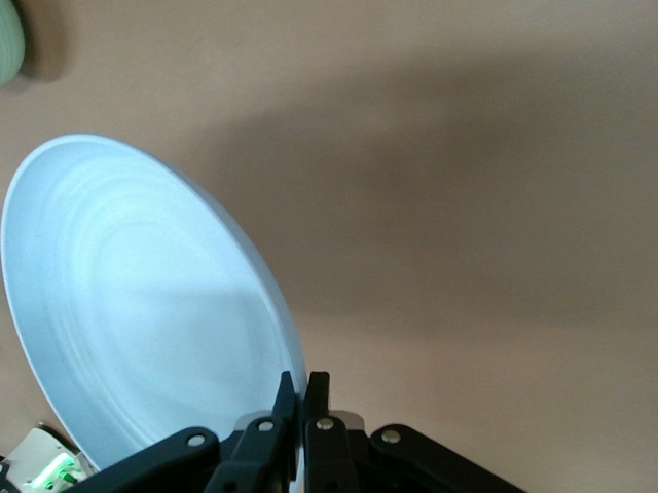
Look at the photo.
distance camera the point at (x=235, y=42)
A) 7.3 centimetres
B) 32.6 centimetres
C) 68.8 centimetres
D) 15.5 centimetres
B
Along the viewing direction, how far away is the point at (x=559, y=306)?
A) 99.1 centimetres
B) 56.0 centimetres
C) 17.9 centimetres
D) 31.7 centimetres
D
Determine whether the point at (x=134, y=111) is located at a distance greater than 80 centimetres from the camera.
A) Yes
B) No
B
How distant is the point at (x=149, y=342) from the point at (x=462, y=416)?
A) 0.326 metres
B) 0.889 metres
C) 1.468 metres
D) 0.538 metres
A
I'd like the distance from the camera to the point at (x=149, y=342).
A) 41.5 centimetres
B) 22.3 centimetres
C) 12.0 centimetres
B
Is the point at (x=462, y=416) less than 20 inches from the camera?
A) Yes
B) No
A
